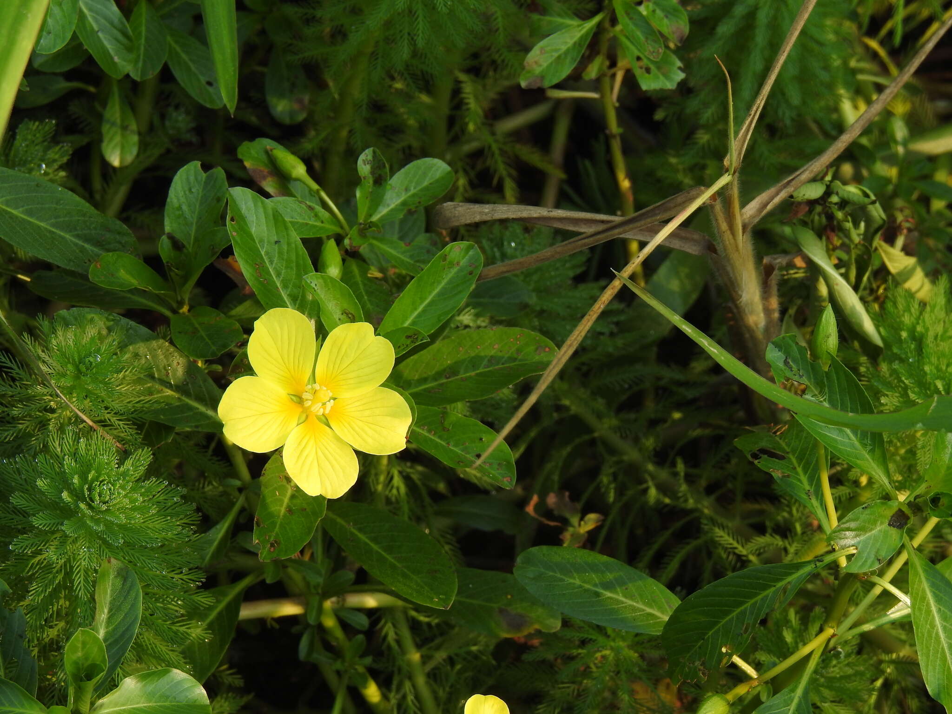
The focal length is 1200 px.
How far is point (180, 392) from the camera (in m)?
0.345
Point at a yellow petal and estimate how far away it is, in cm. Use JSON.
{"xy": [283, 348], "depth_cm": 31.0}
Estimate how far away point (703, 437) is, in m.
0.475
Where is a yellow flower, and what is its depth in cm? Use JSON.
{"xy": [315, 401], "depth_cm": 31.7}
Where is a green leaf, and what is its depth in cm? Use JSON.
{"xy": [729, 614], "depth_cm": 32.5}
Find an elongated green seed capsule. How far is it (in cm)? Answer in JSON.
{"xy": [824, 338], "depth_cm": 33.0}
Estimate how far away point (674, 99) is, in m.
0.479
